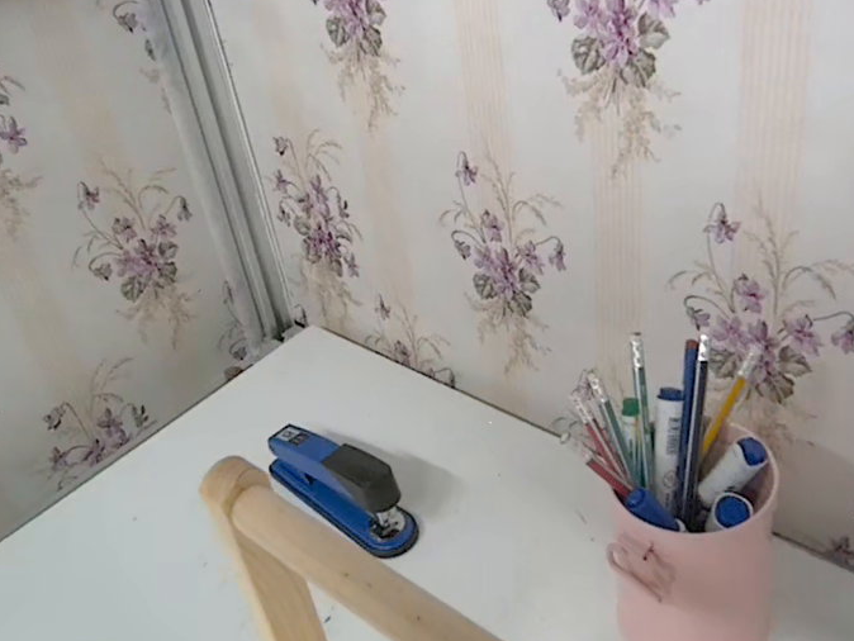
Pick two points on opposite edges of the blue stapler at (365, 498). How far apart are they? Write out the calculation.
Physical span ≈ 13.8 cm
Endpoints: (279, 432), (416, 538)
Span in the image = √((416 − 279)² + (538 − 432)²) = 173 px
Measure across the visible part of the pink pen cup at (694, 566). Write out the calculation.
Physical span ≈ 8.9 cm
Endpoints: (609, 562), (772, 571)
Span in the image = √((772 − 609)² + (571 − 562)²) = 163 px
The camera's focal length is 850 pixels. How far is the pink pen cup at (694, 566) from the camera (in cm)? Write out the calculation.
Distance from the camera = focal length × physical span ÷ span in the image = 850 × 8.9 ÷ 163 = 46.4 cm
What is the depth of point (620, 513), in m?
0.472
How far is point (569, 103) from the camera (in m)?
0.569
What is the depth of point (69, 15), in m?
0.715
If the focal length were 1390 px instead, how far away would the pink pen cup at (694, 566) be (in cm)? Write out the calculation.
Distance from the camera = focal length × physical span ÷ span in the image = 1390 × 8.9 ÷ 163 = 75.9 cm
